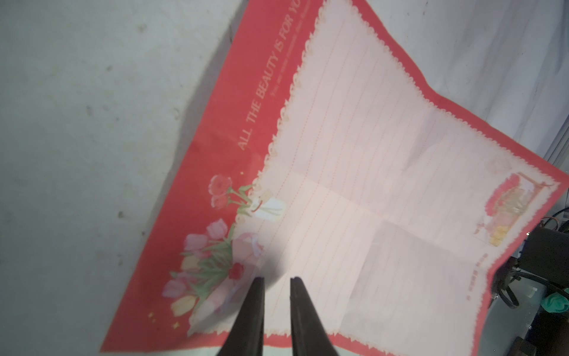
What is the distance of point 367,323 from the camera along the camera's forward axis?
0.132m

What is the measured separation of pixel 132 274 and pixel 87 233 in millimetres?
20

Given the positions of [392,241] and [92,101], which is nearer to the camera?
[92,101]

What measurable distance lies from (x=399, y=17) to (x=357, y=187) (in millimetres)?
89

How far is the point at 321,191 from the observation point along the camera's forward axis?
10.1 cm

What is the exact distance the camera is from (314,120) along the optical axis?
0.092m

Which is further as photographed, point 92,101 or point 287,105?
point 287,105

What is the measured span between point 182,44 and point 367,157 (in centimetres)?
9.8

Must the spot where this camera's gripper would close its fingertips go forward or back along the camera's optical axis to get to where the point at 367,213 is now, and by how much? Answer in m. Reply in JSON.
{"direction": "forward", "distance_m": 0.022}

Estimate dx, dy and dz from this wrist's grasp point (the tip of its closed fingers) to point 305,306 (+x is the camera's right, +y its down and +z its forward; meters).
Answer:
(0.009, -0.005, -0.021)

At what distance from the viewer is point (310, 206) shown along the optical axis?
10.0 cm

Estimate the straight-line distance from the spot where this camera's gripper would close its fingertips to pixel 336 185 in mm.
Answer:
55

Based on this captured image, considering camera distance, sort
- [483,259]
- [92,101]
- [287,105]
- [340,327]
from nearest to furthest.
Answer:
[92,101], [287,105], [340,327], [483,259]

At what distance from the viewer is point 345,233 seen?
114mm

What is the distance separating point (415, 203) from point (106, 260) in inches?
6.48

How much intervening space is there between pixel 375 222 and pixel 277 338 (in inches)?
3.28

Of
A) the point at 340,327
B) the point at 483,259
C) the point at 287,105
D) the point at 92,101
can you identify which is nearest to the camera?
the point at 92,101

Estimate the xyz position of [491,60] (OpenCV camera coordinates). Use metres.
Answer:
(0.178, -0.091, 0.168)

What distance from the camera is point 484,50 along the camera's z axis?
0.160 m

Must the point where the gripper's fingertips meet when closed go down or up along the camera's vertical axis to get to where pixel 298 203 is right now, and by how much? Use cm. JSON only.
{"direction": "up", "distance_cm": 3.8}

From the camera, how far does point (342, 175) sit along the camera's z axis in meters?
0.105

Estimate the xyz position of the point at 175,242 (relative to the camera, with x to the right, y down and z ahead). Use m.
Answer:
(-0.039, 0.024, 0.076)

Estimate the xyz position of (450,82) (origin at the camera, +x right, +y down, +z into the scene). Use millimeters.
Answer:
(121, -62, 142)

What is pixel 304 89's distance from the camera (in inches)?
3.38

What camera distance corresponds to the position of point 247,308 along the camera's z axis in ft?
0.243

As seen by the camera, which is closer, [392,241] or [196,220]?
[196,220]

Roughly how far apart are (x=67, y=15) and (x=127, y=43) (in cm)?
1.3
